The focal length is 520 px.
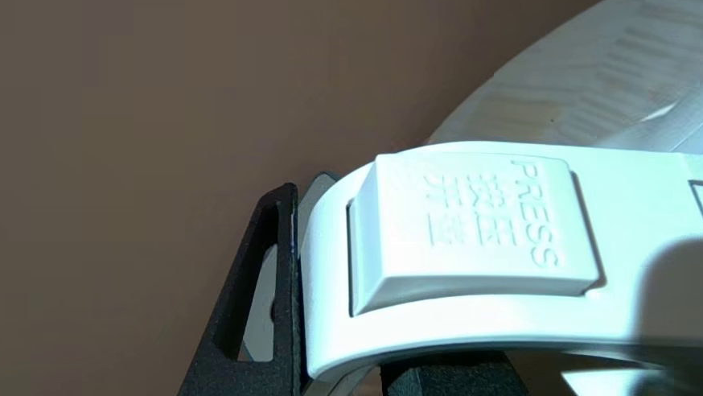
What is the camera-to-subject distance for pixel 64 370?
41.1cm

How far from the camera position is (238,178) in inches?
17.39

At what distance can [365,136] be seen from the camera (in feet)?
1.634

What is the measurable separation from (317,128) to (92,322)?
25.5cm

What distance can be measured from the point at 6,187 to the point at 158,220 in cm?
11.3

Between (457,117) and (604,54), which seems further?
(457,117)

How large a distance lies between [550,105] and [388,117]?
14.2 cm

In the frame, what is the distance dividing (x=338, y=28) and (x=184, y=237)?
21.8cm

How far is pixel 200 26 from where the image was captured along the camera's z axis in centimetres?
38.5

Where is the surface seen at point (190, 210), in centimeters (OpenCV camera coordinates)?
(-13.6, 1.0, 42.7)

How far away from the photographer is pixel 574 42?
43.5cm

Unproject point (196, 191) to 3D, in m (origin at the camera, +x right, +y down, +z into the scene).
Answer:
(-0.129, -0.006, 0.424)

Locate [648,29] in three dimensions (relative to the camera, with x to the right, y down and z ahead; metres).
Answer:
(0.208, -0.118, 0.401)

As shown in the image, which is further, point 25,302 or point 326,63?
point 326,63

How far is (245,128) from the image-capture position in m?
0.431

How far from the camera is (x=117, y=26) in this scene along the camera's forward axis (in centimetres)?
35.4

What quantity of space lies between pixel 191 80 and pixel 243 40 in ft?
0.169

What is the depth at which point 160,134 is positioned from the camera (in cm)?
39.4

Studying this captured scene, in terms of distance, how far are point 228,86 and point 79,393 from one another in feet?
0.970

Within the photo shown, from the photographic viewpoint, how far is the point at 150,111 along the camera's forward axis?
38.4 cm
